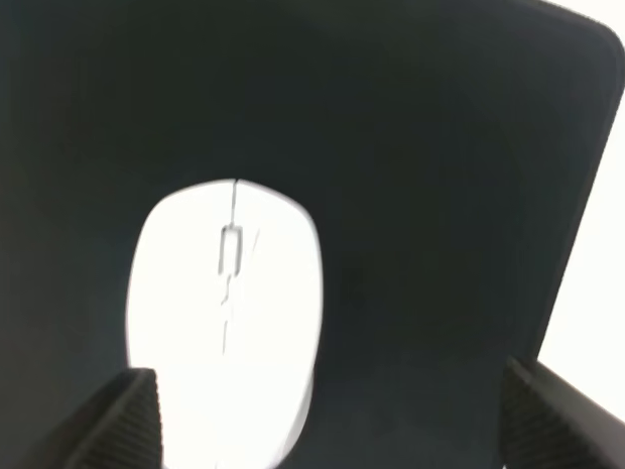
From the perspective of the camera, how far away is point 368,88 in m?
0.213

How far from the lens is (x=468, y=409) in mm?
225

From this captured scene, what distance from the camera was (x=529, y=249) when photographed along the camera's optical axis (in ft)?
0.731

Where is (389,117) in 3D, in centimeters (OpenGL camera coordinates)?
(2.7, 4.1, -21.4)

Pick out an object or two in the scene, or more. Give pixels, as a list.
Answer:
- mouse [224,316]

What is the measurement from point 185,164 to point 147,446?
0.383 ft

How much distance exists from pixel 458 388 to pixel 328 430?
0.050 m

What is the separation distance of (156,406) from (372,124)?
0.427 ft

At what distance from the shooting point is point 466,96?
8.53 inches

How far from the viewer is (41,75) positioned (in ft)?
0.662

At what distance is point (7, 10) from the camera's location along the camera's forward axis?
0.199 metres

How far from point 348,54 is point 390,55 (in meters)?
0.015

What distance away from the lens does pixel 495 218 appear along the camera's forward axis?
8.69 inches

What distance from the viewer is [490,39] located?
216 mm

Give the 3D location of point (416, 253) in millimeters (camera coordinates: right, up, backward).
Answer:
(37, -7, -218)
